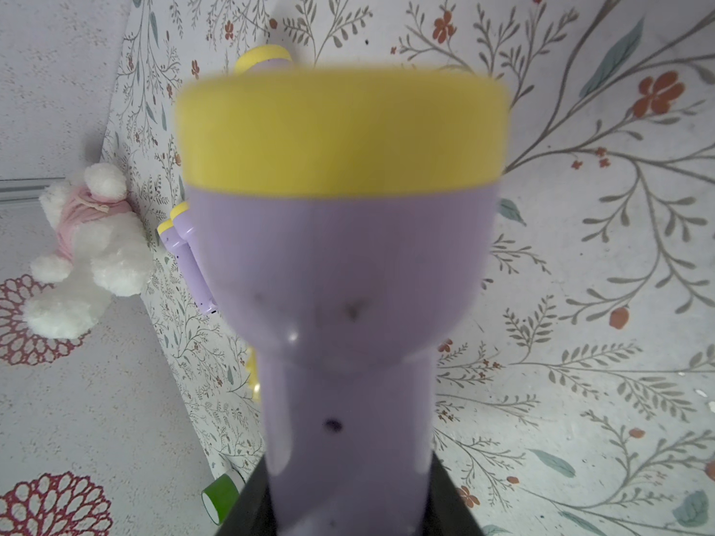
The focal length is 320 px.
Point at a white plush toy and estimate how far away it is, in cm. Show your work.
Location: (99, 264)
Endpoints: (82, 334), (106, 163)
Span in the image = √((106 − 82)² + (334 − 163)²) = 173 px
Actual span ≈ 24.8 cm
Distance from the camera = focal length × actual span / span in the image = 320 × 24.8 / 173 = 45.9 cm
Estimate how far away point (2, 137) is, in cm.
53.8
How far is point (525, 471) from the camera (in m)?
0.22
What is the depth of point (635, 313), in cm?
16.0
